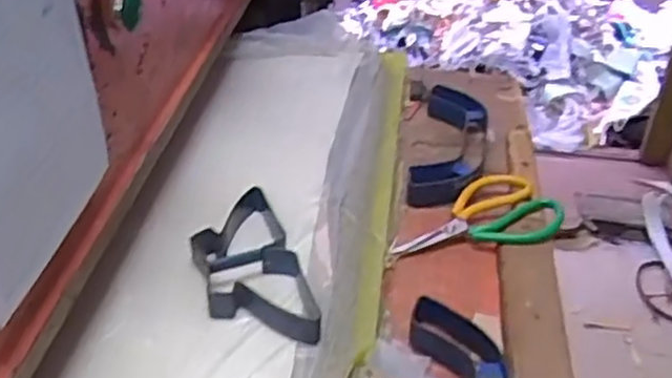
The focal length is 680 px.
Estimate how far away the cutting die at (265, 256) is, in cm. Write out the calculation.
Opposite edges: (249, 189), (316, 344)
Real size: about 16.8 cm
Apparent size = sqrt((316 - 249)^2 + (344 - 189)^2) = 169 px
Distance = focal length * real size / apparent size = 680 * 16.8 / 169 = 67.6 cm
